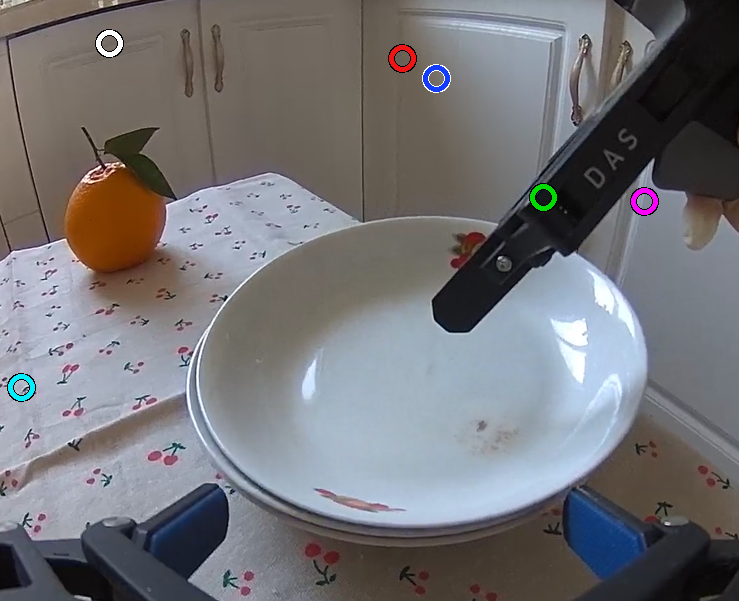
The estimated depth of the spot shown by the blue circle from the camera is 96.0 centimetres.
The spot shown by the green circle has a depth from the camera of 14.3 centimetres.
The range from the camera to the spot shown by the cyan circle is 25.3 centimetres.
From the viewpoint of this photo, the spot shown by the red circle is 102.0 centimetres away.
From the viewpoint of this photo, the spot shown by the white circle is 81.6 centimetres away.
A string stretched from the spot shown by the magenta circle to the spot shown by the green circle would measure 65.1 centimetres.
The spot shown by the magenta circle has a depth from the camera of 67.9 centimetres.
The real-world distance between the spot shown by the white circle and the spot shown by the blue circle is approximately 64.2 centimetres.
